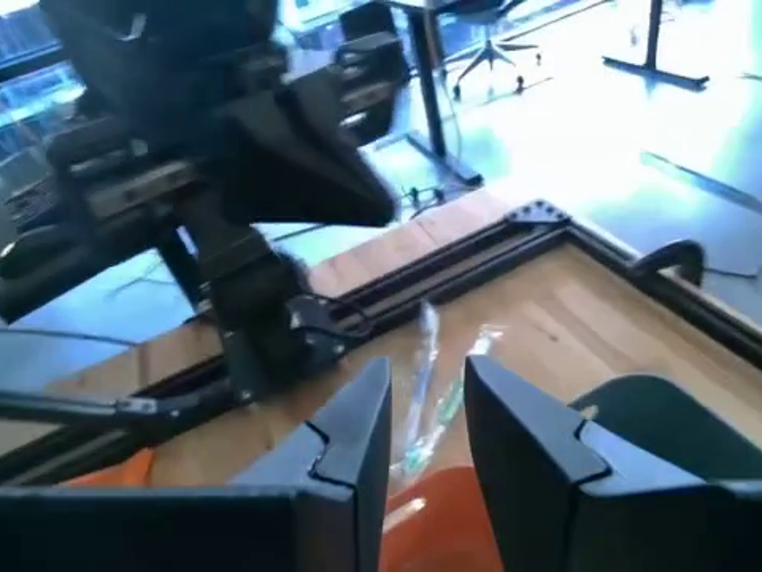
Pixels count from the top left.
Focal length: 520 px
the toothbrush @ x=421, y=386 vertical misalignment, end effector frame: 0.22 m down.
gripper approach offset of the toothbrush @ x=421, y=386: 0.35 m.
